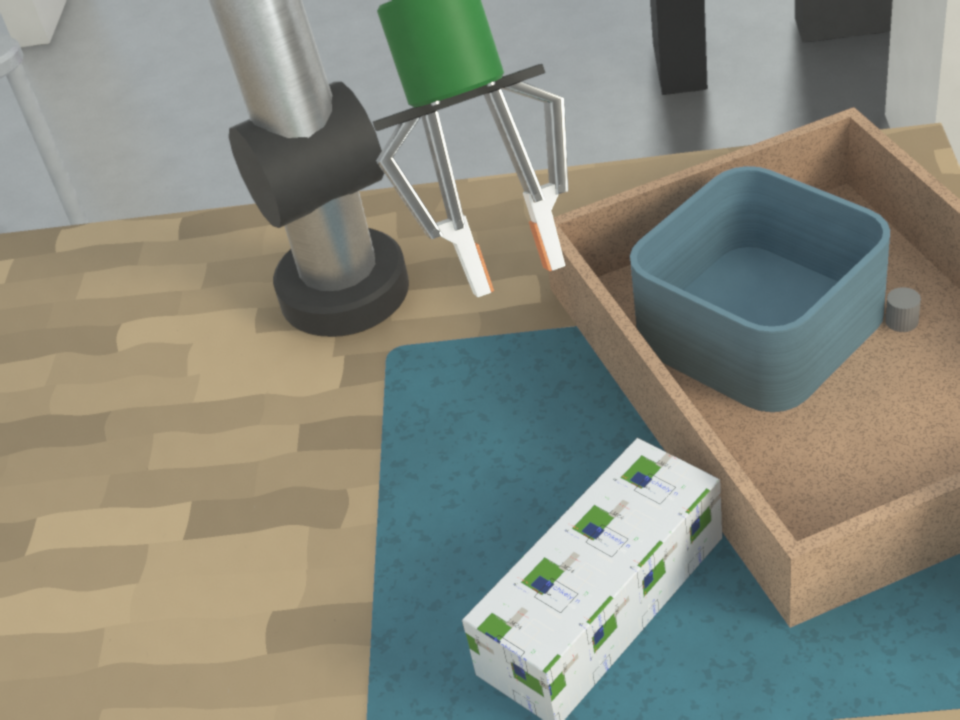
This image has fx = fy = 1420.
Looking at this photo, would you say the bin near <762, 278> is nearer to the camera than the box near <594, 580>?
Nope
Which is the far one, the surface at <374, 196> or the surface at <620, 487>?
The surface at <374, 196>
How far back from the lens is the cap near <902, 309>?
1.123 metres
